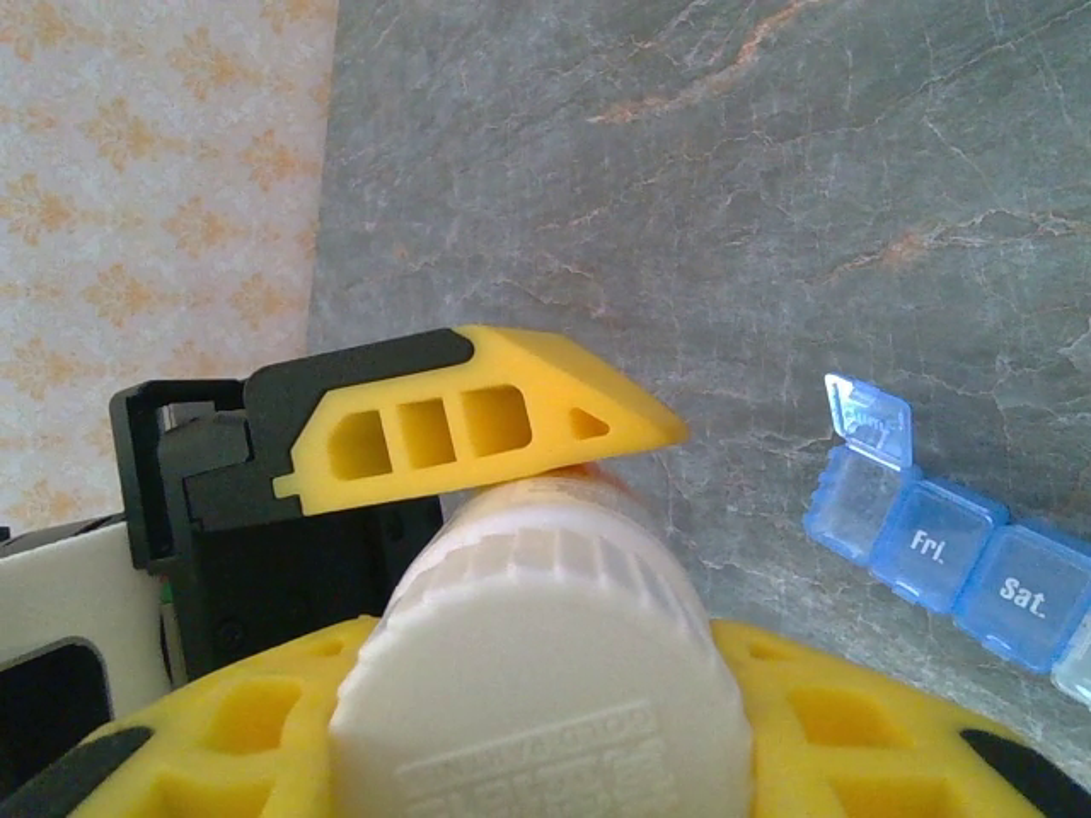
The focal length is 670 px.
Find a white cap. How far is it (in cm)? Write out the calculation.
Position in the image: (539, 673)
Edge pixels: (362, 648), (715, 648)
Size in the image = 715 - 362 = 353 px
Actual size ≈ 3.4 cm
Depth = focal length × actual size / size in the image = 670 × 3.4 / 353 = 6.5 cm
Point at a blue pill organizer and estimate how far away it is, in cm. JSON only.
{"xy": [933, 537], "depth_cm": 21.8}
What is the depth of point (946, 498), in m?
0.215
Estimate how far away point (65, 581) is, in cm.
11.5
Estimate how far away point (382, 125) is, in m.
0.532
